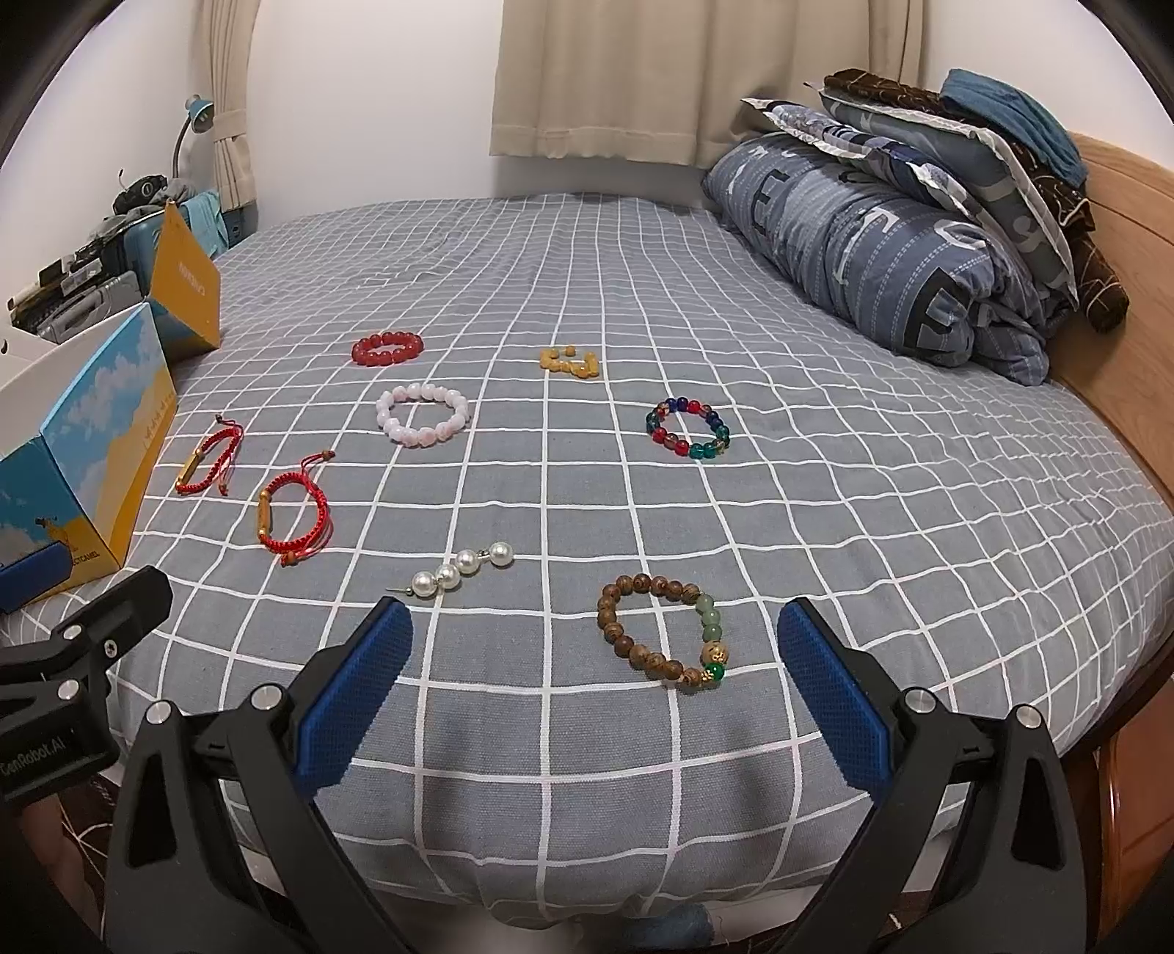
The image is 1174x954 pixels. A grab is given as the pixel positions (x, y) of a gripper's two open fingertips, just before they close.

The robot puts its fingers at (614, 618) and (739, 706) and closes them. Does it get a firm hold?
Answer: No

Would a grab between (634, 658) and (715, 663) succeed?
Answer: No

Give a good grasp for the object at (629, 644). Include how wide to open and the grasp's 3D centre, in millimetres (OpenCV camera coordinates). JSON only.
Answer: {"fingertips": [[666, 697], [683, 628]], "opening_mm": 34, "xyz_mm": [31, 76, 173]}

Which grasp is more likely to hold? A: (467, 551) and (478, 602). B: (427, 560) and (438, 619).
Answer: B

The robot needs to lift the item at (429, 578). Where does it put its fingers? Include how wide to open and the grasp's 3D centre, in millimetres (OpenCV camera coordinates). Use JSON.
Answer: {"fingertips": [[423, 564], [440, 615]], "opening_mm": 32, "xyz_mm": [-78, 52, 197]}

